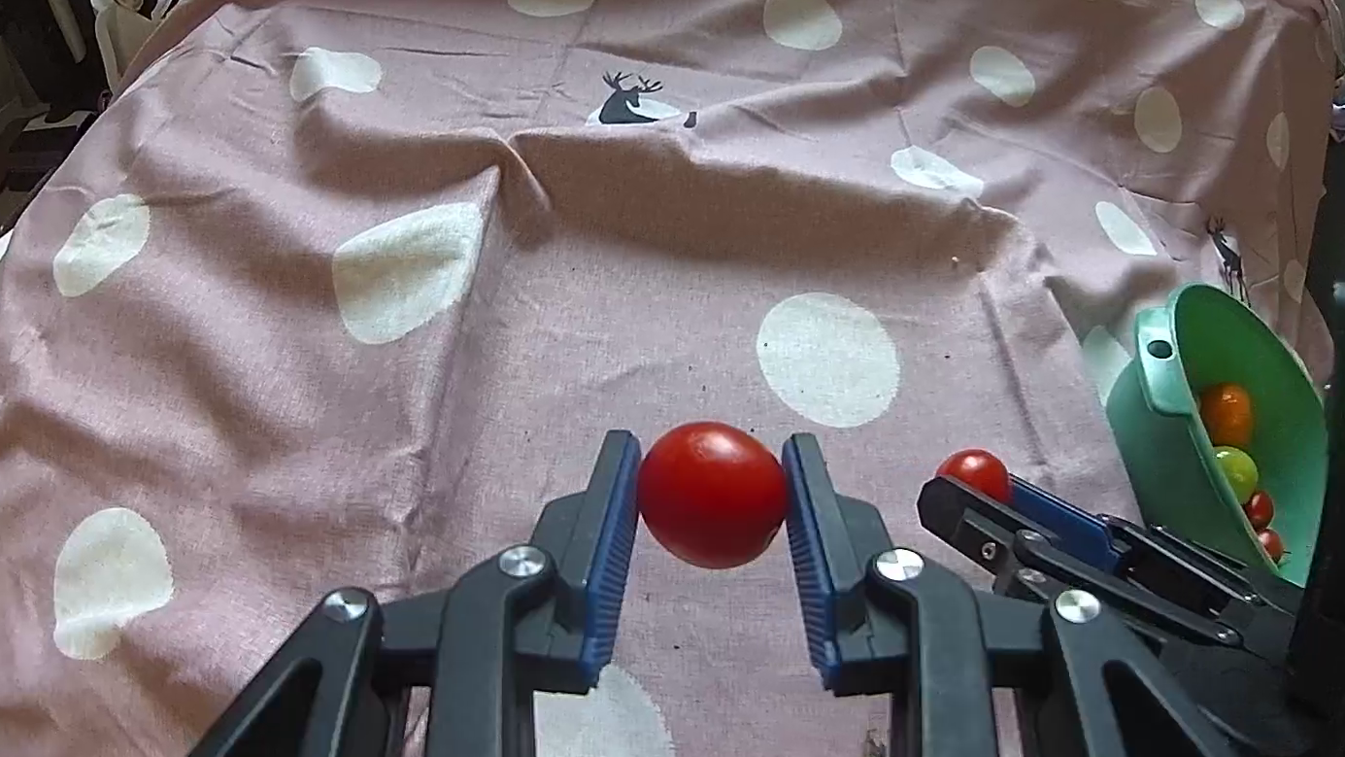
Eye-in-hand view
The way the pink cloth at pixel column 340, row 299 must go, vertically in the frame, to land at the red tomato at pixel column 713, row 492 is down.
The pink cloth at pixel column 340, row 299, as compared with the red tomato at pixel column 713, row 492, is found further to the left in the image.
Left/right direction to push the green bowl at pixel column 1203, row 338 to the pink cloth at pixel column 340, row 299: left.
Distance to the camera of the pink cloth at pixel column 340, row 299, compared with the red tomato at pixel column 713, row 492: farther.
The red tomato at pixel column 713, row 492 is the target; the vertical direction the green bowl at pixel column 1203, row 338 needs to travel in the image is down.
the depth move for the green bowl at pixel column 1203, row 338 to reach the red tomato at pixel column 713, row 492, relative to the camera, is closer
